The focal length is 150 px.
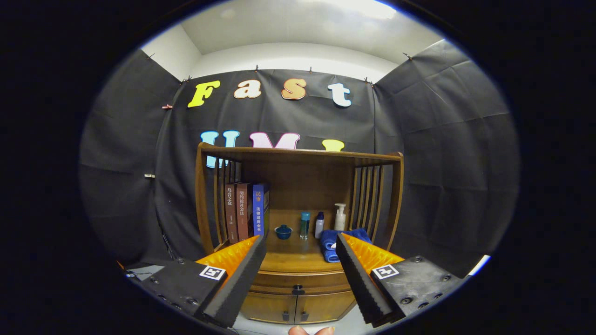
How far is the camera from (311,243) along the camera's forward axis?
1.830 feet

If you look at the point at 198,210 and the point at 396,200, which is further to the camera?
the point at 396,200

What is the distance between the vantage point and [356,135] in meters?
1.083

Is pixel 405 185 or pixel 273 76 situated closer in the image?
pixel 405 185

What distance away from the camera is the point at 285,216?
0.680 m

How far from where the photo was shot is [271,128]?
1021mm

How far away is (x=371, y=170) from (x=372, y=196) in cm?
12.1

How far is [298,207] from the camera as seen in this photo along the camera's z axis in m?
0.687

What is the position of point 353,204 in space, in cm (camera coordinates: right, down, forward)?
(24.5, 16.7, 67.9)

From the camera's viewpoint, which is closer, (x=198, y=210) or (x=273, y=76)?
(x=198, y=210)

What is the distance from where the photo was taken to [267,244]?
0.530m

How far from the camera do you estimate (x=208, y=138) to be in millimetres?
959

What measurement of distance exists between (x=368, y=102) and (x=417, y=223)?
1.175 metres

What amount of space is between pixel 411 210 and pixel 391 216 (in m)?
0.620

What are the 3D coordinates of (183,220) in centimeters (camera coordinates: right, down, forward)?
(-96.0, 43.8, 90.1)

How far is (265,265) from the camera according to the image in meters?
0.370

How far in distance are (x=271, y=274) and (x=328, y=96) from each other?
1.322 meters
